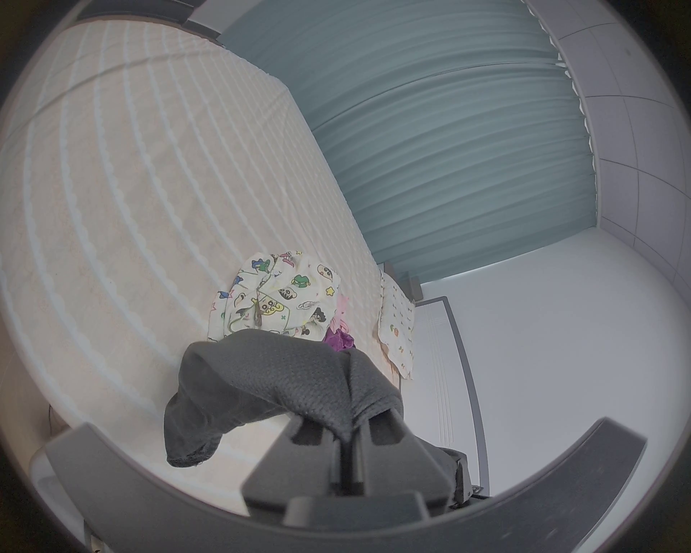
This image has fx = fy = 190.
What's the camera's distance to the point at (355, 215)? No need to be exact.
Answer:
161 cm
Ranking the point at (216, 194) and the point at (465, 361) by distance from the camera, which comes out farther?
Answer:
the point at (465, 361)
Relative to the camera, is the point at (175, 247) farther off than the point at (391, 242)? Reply YES or NO.
Answer:
NO
